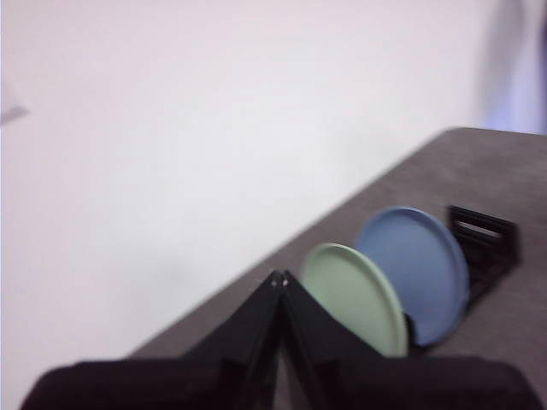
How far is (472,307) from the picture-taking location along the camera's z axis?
59.8cm

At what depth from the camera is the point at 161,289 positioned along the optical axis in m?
0.770

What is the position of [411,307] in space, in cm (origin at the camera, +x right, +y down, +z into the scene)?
(19.1, 14.9, 56.5)

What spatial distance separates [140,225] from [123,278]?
10.4cm

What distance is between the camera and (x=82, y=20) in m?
0.584

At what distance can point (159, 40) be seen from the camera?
651mm

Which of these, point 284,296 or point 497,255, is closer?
point 284,296

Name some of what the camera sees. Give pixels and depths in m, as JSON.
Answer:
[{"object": "green plate", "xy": [358, 297], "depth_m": 0.517}, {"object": "plate rack", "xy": [486, 242], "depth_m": 0.638}, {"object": "blue plate", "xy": [419, 272], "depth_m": 0.561}]

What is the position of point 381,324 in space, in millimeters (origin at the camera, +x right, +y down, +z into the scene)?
(124, 145, 477)

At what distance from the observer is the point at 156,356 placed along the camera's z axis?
73.4 cm

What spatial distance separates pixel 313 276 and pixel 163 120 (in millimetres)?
379

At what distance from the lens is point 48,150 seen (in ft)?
1.988

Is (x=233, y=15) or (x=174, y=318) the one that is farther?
(x=174, y=318)

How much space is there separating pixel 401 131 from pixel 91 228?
0.806 metres

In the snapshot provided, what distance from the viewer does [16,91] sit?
56.3 cm

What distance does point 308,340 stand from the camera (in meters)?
0.086

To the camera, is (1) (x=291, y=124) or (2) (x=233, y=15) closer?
(2) (x=233, y=15)

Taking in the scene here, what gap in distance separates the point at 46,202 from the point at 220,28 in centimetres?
42.0
